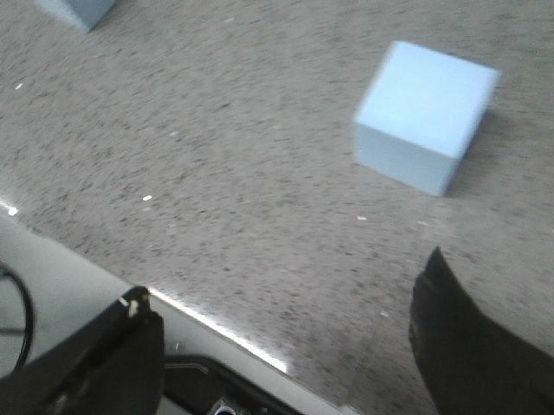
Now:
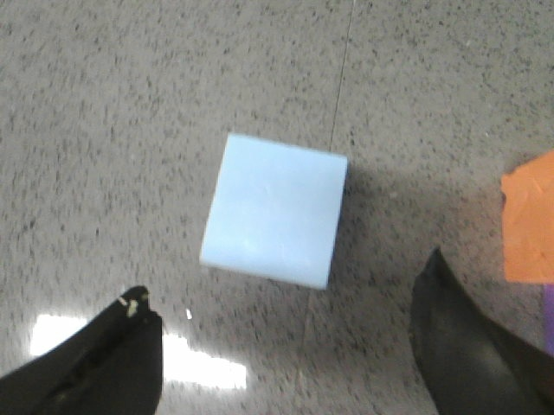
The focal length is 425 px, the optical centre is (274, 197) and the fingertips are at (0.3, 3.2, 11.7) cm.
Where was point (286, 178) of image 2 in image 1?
[440, 77]
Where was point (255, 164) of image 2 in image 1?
[416, 65]
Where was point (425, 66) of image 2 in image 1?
out of view
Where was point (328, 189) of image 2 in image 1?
[473, 90]
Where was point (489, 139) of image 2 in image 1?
out of view
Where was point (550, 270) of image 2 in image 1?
out of view
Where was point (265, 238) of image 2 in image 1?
[412, 115]
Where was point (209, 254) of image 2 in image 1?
[364, 119]
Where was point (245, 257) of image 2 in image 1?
[392, 125]
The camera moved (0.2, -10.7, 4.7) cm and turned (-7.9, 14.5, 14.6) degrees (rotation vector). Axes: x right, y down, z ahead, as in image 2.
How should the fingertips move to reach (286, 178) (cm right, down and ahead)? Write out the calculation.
Same point in image 1: (440, 77)
Lens distortion: small
With the camera's turn undone = (440, 77) rotated by (7.9, -14.5, -14.6) degrees = (289, -5)
Disparity in y = -5 − 178 = -183 px
Pixels from centre = -5 − 197 = -202 px
Depth = (focal length × move down − pixels from centre × move ahead) ÷ disparity = (425 × (-10.7) − (-202) × 4.7) ÷ (-183) = (-4547.5 − (-949.4)) ÷ (-183) = -3598.1 ÷ (-183) = 19.7 cm
Right of the camera = (x − centre x) × depth ÷ focal length = (286 − 274) × 19.7 ÷ 425 = 0.6 cm
Down from the camera = (y − centre y) × depth ÷ focal length = (178 − 197) × 19.7 ÷ 425 = -0.9 cm
From the fingertips = (right, down, depth) − fingertips = (0.6, -0.9, 19.7) − (0.3, 3.2, 11.7) = (0.3, -4.1, 8.0) cm
Would closing now pinch that exact spot? no
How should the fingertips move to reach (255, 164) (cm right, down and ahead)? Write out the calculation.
Same point in image 1: (416, 65)
Lens distortion: small
With the camera's turn undone = (416, 65) rotated by (7.9, -14.5, -14.6) degrees = (264, -14)
Disparity in y = -14 − 164 = -178 px
Pixels from centre = -14 − 197 = -211 px
Depth = (focal length × move down − pixels from centre × move ahead) ÷ disparity = (425 × (-10.7) − (-211) × 4.7) ÷ (-178) = (-4547.5 − (-991.7)) ÷ (-178) = -3555.8 ÷ (-178) = 20.0 cm
Right of the camera = (x − centre x) × depth ÷ focal length = (255 − 274) × 20.0 ÷ 425 = -0.9 cm
Down from the camera = (y − centre y) × depth ÷ focal length = (164 − 197) × 20.0 ÷ 425 = -1.6 cm
From the fingertips = (right, down, depth) − fingertips = (-0.9, -1.6, 20.0) − (0.3, 3.2, 11.7) = (-1.2, -4.8, 8.3) cm
Would closing now pinch that exact spot? no
